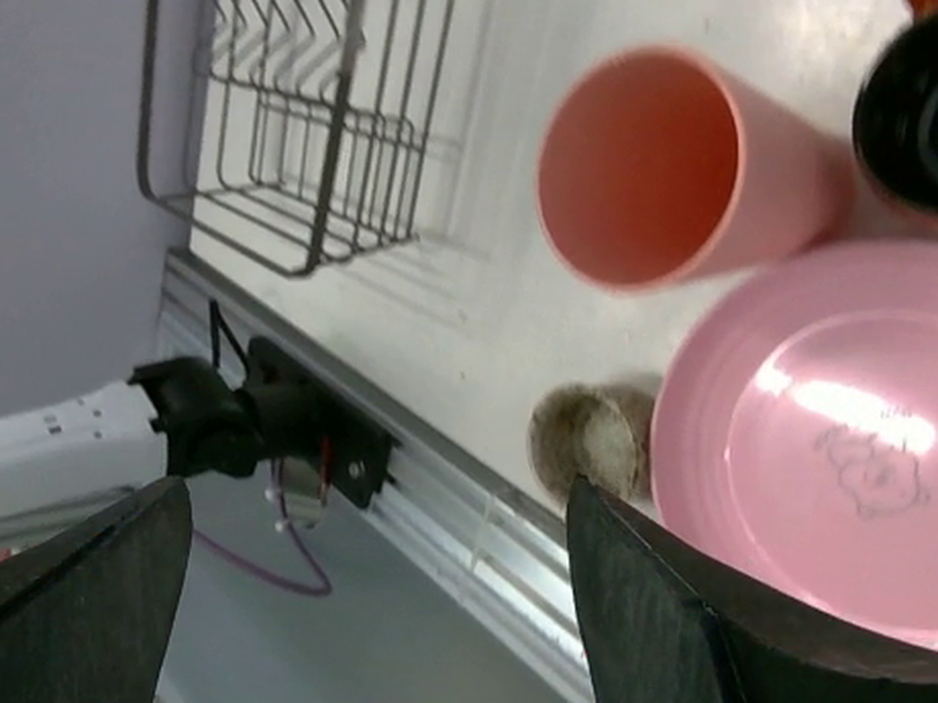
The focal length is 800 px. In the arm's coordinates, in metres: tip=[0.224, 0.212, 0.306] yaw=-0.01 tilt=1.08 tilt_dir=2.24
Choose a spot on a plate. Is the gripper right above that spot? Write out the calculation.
Plate: at (847, 433)
Where the gripper would land: (922, 391)
Gap right in the image ≈ -0.029 m
Gap up in the image ≈ -0.021 m
Image right, in the arm's axes = (cos(yaw), sin(yaw)) = (cos(-0.01), sin(-0.01)) = (1.000, -0.010)
Image up, in the arm's axes = (-sin(yaw), cos(yaw)) = (0.010, 1.000)
Move = gap right × image right + gap up × image up = -0.029 × (1.000, -0.010) + (-0.021) × (0.010, 1.000) = (-0.029, -0.021) m
Goal = tip + move = (0.224, 0.212) + (-0.029, -0.021) = (0.195, 0.191) m
Length of the move = √((-0.029)² + (-0.021)²) = 0.036 m
Lined up (within 0.02 m)? 0.036 ≥ 0.02, so no
